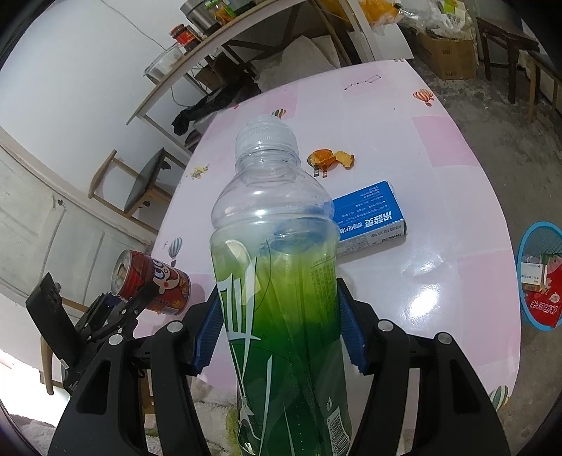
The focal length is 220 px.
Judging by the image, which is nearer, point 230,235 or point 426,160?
point 230,235

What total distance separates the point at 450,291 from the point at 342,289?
116 millimetres

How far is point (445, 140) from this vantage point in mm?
187

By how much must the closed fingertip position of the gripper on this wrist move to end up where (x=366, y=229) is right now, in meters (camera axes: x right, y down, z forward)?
(0.071, -0.039, 0.039)

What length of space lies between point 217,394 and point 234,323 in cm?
20.2

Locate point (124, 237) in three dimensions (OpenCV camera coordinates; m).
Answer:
(-1.240, 0.048, 1.419)

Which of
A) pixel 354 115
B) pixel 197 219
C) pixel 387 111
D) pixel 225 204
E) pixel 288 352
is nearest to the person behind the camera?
pixel 288 352

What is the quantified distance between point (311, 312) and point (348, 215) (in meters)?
0.117

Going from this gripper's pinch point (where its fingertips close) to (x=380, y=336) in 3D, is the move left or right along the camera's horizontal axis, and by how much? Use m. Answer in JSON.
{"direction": "right", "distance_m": 0.038}

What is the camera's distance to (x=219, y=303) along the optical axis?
100 millimetres

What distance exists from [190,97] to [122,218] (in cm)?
100.0

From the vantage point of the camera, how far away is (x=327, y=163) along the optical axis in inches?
10.40

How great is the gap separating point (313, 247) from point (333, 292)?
0.084 feet

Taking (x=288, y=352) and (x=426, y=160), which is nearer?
(x=288, y=352)

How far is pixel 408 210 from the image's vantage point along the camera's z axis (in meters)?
0.186

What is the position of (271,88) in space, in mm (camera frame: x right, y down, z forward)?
(-35, -758, 960)

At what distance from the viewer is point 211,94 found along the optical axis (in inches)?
40.74

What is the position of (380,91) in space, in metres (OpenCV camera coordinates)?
(0.176, -0.243, 0.283)

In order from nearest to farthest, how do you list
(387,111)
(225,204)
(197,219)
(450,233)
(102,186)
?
(225,204) → (450,233) → (387,111) → (197,219) → (102,186)

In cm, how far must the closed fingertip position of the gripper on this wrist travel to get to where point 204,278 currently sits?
20.3

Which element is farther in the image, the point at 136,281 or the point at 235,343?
the point at 136,281

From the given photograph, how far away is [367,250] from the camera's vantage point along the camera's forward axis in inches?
7.61

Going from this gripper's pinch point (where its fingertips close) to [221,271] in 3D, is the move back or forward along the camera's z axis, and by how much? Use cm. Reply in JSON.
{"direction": "back", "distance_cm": 3.6}

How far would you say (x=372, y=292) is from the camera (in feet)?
0.568

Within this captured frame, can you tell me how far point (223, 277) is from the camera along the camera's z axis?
9.2 cm

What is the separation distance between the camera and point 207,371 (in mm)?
221

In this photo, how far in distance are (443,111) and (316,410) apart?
1.194 ft
